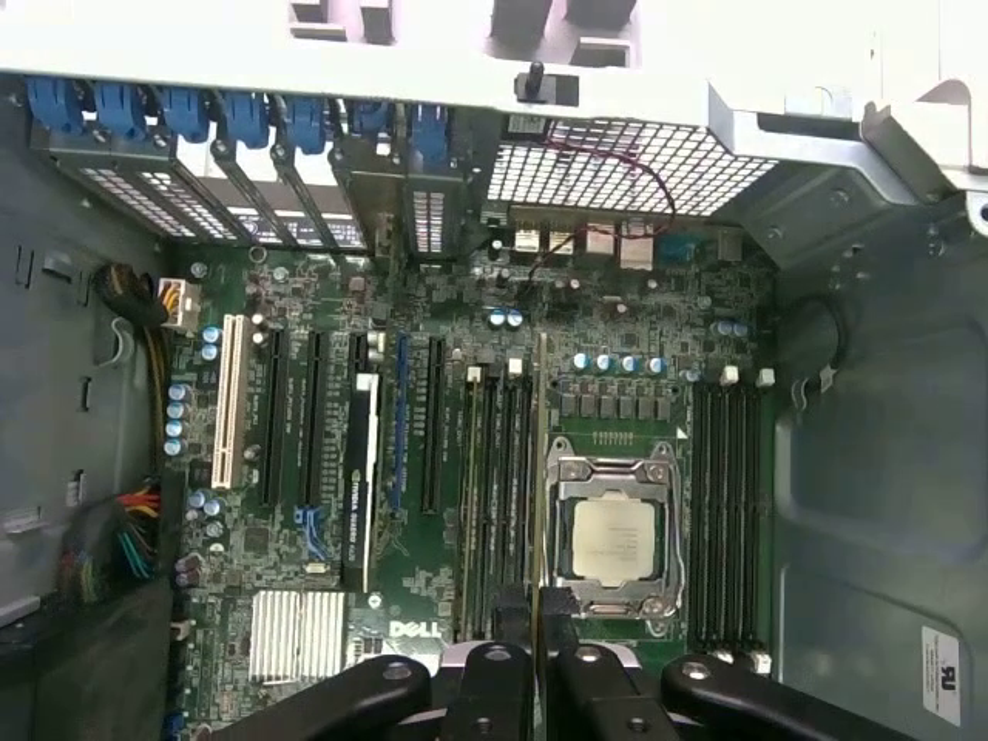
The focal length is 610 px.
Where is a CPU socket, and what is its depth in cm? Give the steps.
Pixel: (613, 533)
Edge pixels: (613, 459), (617, 617)
Size in the image = sqrt((617 - 613)**2 + (617 - 459)**2) = 158 px
Real size ~ 8.2 cm
Depth = focal length * real size / size in the image = 610 * 8.2 / 158 = 31.7 cm
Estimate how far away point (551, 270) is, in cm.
33.1
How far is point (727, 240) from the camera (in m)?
0.317
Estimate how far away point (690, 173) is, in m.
0.253
